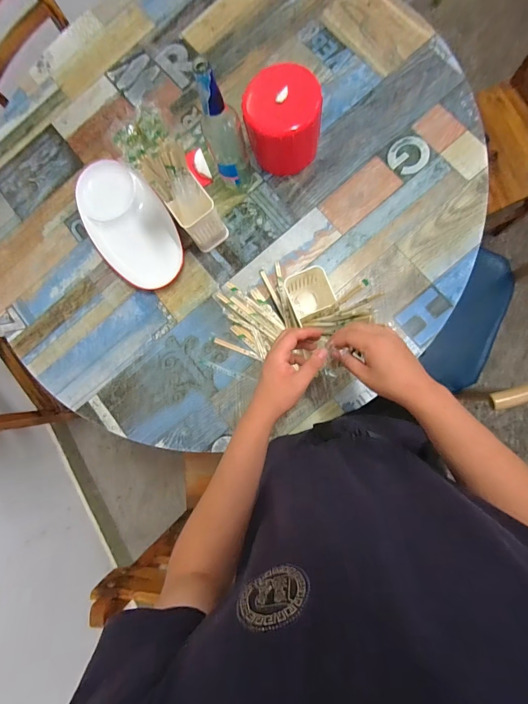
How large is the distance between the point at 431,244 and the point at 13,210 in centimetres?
94.6

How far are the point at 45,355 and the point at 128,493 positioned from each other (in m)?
0.891

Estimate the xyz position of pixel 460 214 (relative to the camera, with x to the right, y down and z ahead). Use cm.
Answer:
(39.9, -27.8, 68.2)

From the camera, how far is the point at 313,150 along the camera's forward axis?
0.715 metres

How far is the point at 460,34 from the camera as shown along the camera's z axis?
1.386 m

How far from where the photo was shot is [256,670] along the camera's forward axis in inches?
7.58

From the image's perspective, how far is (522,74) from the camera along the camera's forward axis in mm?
1004

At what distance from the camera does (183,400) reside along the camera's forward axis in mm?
721

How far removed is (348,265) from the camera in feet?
2.306

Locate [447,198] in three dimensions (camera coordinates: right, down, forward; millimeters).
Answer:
(374, -311, 685)

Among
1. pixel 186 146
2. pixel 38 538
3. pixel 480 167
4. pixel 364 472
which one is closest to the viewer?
pixel 364 472

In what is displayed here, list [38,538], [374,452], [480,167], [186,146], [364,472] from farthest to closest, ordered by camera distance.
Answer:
[38,538] → [186,146] → [480,167] → [374,452] → [364,472]

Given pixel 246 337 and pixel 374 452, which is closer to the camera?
pixel 374 452

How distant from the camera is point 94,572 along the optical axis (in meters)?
1.212

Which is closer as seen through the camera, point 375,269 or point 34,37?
point 375,269

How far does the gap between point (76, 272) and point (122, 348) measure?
20.9cm

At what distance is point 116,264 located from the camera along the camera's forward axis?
729 millimetres

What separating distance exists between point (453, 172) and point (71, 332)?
88.2cm

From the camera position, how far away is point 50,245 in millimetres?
787

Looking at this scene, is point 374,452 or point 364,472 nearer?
point 364,472

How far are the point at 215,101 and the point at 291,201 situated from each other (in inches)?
9.98

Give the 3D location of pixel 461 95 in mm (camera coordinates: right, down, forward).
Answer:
(406, -526, 691)

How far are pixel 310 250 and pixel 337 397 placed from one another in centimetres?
31.1
